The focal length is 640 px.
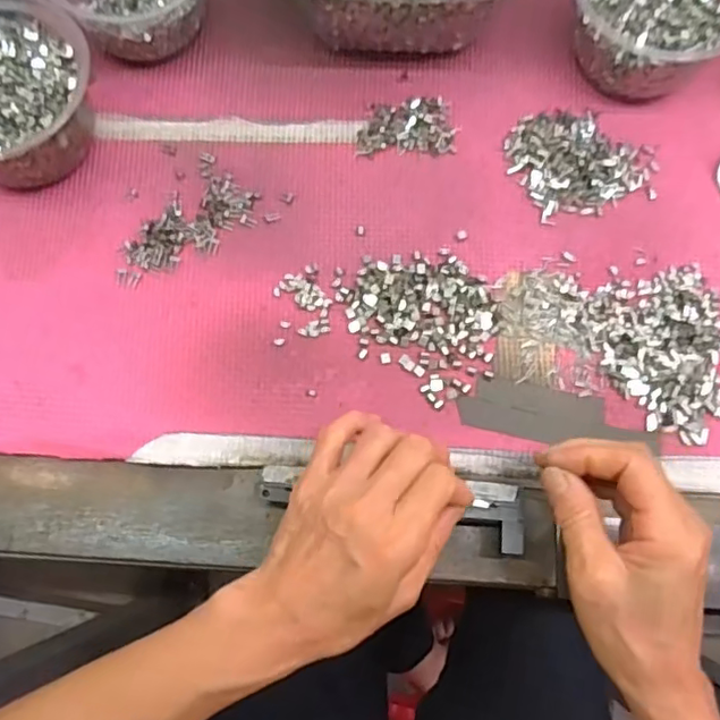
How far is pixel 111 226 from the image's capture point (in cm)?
43.8

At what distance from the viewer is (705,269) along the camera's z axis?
0.425 meters

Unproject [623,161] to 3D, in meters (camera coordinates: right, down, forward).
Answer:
(0.173, -0.127, 0.444)

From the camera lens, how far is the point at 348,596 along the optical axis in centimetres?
28.9

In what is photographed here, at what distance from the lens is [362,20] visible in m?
0.442

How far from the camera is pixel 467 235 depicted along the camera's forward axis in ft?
1.418

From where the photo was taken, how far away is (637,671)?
280 mm

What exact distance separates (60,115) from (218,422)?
0.205 m

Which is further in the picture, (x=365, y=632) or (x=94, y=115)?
(x=94, y=115)

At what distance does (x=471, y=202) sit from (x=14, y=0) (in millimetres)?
319

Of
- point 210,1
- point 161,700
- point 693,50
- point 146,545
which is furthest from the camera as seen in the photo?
point 210,1

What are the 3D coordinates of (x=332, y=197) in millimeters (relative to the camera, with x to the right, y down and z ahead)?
(-18, -104, 442)

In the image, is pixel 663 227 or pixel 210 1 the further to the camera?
pixel 210 1

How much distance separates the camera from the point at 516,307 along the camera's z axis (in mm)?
413

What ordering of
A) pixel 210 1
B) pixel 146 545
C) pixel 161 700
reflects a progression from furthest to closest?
1. pixel 210 1
2. pixel 146 545
3. pixel 161 700

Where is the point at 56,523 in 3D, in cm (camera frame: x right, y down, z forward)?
(-18.5, 10.1, 38.0)

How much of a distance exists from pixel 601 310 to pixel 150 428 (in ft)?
0.953

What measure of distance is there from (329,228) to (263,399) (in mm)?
122

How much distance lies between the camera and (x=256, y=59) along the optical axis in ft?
1.597

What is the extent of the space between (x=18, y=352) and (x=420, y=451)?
0.260 meters

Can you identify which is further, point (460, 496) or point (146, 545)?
point (146, 545)

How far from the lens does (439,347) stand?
1.326 feet

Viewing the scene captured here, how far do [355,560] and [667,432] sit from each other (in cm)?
21.6
